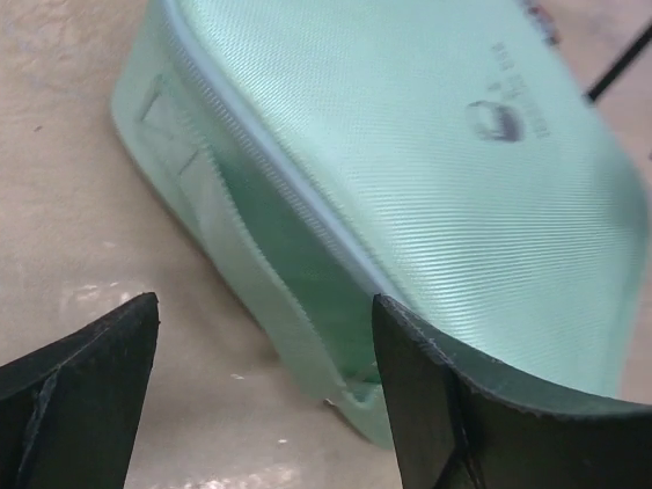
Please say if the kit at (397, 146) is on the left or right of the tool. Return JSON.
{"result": "right"}

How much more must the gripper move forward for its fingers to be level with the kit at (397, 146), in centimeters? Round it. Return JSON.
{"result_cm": 5}

